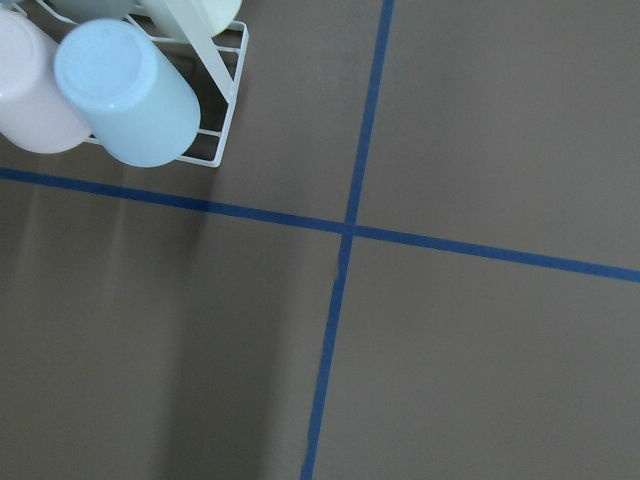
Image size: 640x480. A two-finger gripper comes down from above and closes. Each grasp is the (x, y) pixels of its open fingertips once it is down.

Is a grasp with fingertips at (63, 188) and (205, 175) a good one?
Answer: No

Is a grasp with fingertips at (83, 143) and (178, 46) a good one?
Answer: Yes

